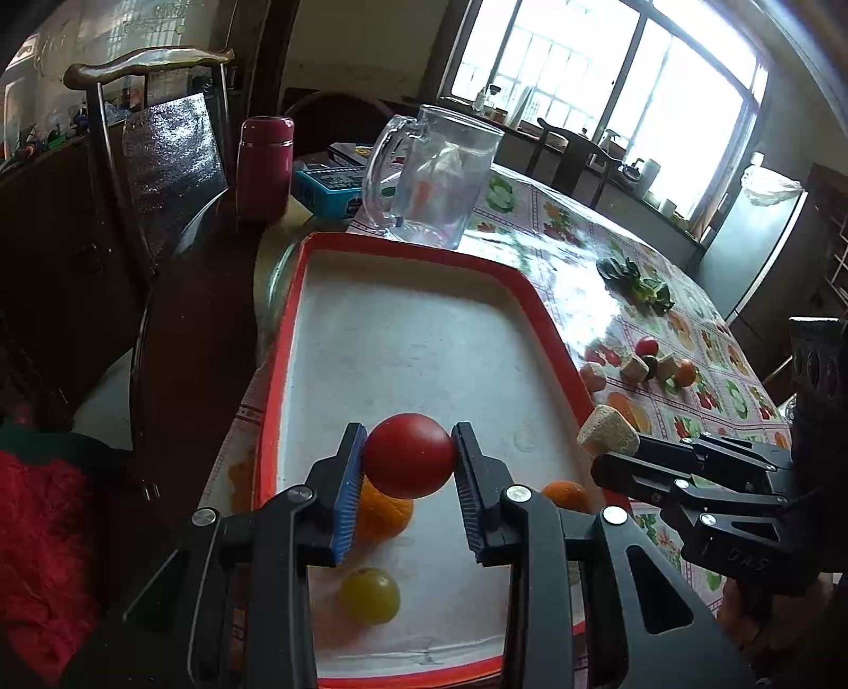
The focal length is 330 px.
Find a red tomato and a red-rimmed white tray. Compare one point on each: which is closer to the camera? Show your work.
Red tomato: pixel (407, 455), depth ≈ 10.2 cm
Red-rimmed white tray: pixel (387, 328), depth ≈ 24.0 cm
Depths: 10.2 < 24.0
Closer to the camera: red tomato
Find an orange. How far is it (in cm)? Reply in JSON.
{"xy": [566, 494], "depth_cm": 14.9}
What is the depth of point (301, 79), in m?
1.231
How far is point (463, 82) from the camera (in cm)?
127.6
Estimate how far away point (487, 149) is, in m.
0.247
